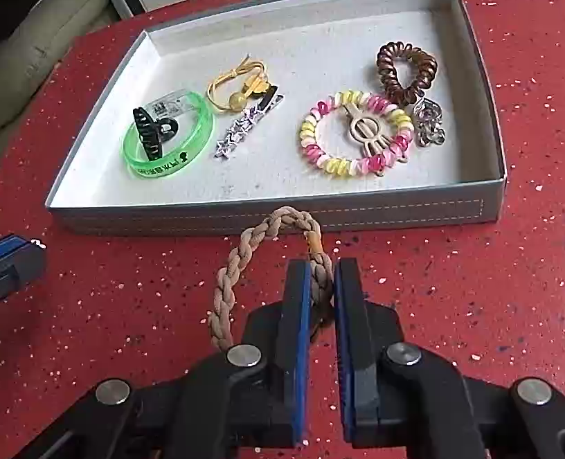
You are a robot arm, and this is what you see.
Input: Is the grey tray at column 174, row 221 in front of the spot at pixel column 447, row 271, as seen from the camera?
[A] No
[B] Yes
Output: [A] No
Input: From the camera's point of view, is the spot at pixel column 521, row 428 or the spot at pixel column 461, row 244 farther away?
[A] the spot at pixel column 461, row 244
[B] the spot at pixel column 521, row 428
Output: [A] the spot at pixel column 461, row 244
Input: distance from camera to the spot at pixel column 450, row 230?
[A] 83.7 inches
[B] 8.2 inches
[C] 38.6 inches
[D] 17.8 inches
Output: [B] 8.2 inches
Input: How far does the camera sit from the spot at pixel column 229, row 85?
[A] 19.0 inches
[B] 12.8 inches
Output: [B] 12.8 inches
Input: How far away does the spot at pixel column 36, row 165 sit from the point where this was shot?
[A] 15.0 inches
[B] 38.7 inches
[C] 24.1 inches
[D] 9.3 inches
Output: [A] 15.0 inches
